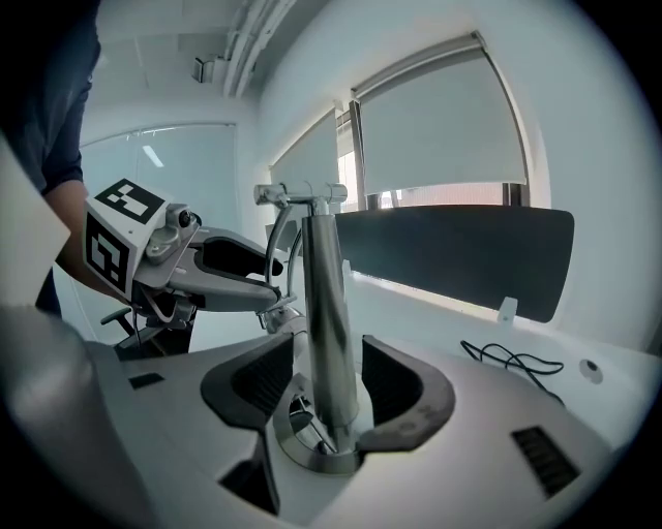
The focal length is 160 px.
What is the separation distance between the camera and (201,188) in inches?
53.20

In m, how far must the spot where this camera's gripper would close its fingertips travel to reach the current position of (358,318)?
0.304

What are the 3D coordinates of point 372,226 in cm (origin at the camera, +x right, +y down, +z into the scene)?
(14.6, -12.2, 51.6)

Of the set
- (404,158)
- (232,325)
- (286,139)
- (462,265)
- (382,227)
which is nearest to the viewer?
(462,265)

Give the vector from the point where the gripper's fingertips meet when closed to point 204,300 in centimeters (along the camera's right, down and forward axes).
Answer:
(-10.5, -1.9, 0.8)

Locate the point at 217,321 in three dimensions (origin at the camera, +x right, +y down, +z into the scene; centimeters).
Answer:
(-32.8, 17.4, 38.1)

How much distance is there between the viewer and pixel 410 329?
1.012 feet

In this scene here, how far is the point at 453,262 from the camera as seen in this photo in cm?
33.1

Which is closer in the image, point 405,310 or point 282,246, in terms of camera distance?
point 405,310

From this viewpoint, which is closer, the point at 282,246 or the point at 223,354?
the point at 223,354

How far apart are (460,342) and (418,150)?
2.282 feet

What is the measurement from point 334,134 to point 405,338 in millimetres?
1091

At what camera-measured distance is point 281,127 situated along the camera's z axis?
106.3 centimetres

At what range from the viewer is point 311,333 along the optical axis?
0.105 m

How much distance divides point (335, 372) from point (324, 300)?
0.188 ft

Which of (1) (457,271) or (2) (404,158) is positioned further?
(2) (404,158)

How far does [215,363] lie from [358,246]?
57.2cm

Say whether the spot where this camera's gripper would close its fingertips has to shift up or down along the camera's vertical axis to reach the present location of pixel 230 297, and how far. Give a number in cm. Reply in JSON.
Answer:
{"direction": "up", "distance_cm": 2.2}

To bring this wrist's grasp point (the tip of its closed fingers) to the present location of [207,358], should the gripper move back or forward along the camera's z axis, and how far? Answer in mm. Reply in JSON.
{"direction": "back", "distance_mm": 47}

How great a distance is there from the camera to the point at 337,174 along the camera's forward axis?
86.1 centimetres

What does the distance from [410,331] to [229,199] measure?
2.042 m

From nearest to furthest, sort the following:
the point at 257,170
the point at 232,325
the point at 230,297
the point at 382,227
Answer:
1. the point at 230,297
2. the point at 232,325
3. the point at 382,227
4. the point at 257,170

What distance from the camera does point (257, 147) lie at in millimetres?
1564

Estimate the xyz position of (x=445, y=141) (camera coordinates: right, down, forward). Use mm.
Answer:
(438, -463, 423)

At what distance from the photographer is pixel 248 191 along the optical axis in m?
1.658

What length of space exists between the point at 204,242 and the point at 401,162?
2.511 feet

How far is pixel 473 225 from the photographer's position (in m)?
0.277
